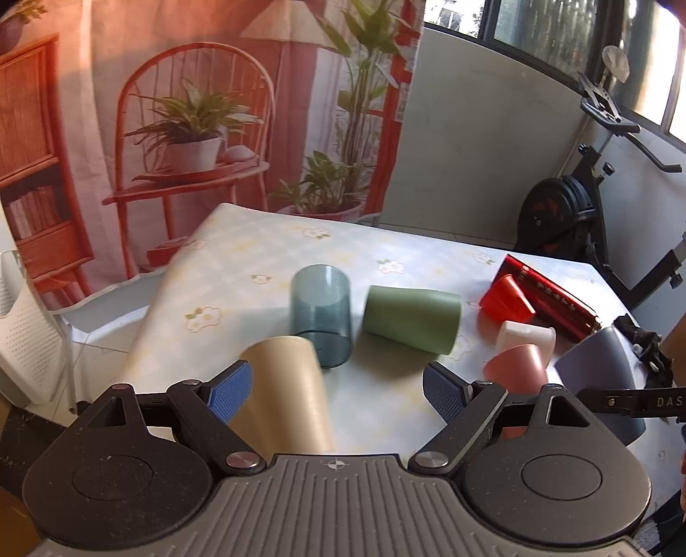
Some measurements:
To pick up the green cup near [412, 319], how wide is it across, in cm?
The green cup near [412, 319]: about 6.2 cm.
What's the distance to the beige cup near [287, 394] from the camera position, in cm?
23.4 cm or so.
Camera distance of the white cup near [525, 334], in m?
0.331 m or so.
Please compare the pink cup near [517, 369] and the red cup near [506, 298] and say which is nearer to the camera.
Closer: the pink cup
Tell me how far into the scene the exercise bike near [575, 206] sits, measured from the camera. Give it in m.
It's about 1.024 m away.
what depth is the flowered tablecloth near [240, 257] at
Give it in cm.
44.6 cm or so.
